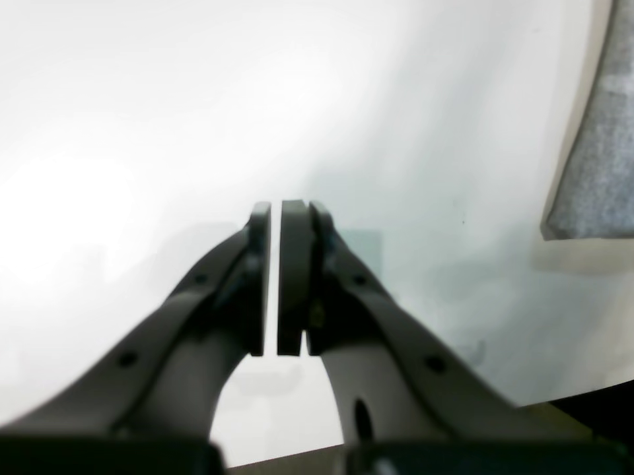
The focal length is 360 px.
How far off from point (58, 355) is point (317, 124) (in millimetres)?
158

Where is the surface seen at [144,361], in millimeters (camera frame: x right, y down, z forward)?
(-29, 21, 59)

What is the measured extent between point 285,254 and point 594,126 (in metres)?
0.184

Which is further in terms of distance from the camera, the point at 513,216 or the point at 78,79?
the point at 513,216

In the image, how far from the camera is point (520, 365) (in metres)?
0.223

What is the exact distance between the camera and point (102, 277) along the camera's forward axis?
0.151 meters

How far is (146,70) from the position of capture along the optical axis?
13.9 cm

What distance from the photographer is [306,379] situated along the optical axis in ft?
0.621

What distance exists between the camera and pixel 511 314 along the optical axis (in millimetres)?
212

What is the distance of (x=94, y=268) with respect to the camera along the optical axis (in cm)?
15.0

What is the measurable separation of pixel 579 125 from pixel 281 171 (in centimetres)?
15.8

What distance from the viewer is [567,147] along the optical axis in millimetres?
197

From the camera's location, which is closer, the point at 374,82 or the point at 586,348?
the point at 374,82

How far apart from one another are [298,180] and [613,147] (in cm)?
16.0

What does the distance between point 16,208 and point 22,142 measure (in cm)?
2.7

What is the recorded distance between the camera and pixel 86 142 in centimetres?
13.9

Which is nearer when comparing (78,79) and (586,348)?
(78,79)

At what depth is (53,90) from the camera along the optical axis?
13.3 centimetres

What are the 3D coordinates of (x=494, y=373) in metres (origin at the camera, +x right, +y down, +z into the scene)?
(0.105, 0.081, 0.219)

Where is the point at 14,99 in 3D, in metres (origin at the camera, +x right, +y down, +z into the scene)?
(-0.117, -0.054, 0.130)

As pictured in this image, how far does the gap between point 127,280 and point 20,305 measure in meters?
0.045
